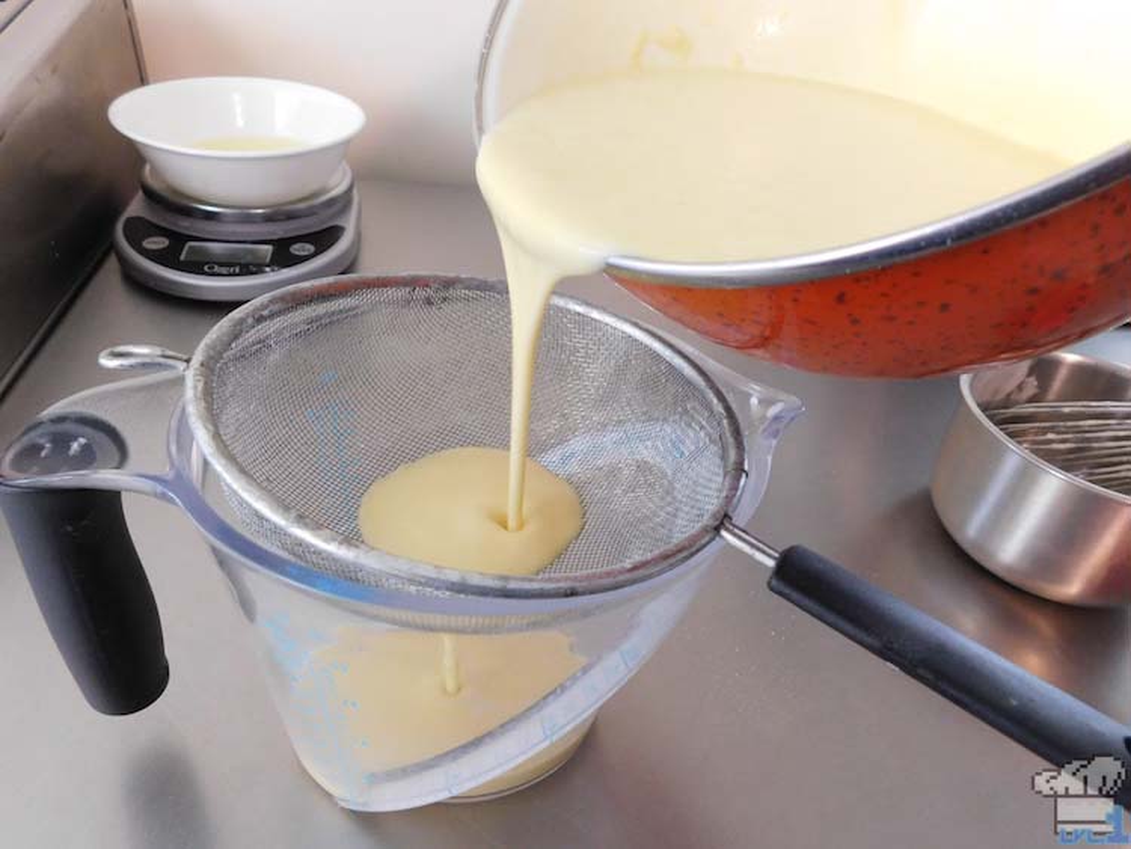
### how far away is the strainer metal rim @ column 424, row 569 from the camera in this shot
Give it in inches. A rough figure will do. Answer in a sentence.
The strainer metal rim @ column 424, row 569 is at a depth of 21 inches.

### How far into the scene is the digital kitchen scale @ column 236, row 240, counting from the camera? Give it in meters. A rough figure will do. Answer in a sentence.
Seen from the camera, the digital kitchen scale @ column 236, row 240 lies at a depth of 0.84 meters.

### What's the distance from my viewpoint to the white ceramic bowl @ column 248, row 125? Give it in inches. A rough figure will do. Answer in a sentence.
From where the picture was taken, the white ceramic bowl @ column 248, row 125 is about 35 inches away.

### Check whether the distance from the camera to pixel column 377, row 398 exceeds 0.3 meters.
yes

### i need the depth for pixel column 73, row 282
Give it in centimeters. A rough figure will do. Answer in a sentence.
The distance between the lens and pixel column 73, row 282 is 84 centimeters.

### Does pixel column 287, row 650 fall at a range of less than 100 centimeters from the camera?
yes

